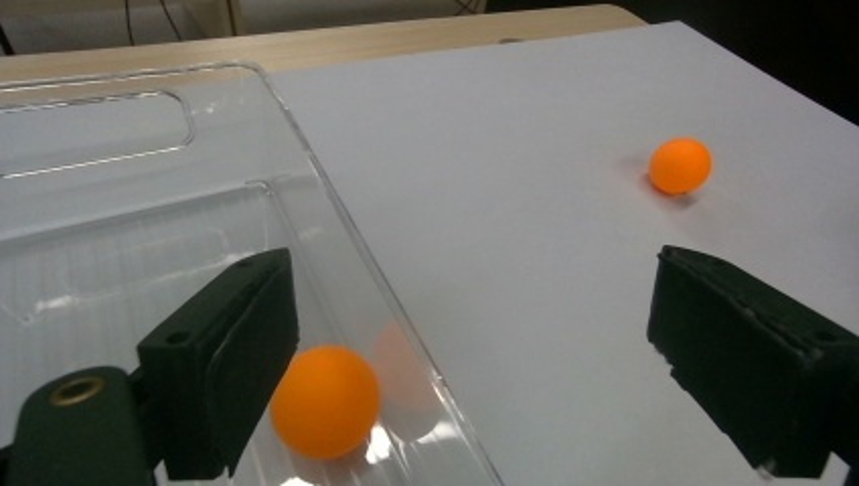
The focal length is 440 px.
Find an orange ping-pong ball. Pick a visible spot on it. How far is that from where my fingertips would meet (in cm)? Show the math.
Where the fingertips would meet: pixel (467, 272), depth ≈ 11.4 cm
Orange ping-pong ball: pixel (327, 397), depth ≈ 15.5 cm
Ahead = object depth - fingertip depth = 15.5 - 11.4 = 4.1 cm
Right of the fingertips ≈ -4.6 cm
Down from the fingertips ≈ 4.7 cm
Distance = sqrt(ahead^2 + right^2 + down^2) = sqrt(4.1^2 + (-4.6)^2 + 4.7^2) = 7.7 cm
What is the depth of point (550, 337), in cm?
23.1
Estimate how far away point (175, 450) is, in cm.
6.4
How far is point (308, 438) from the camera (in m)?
0.15
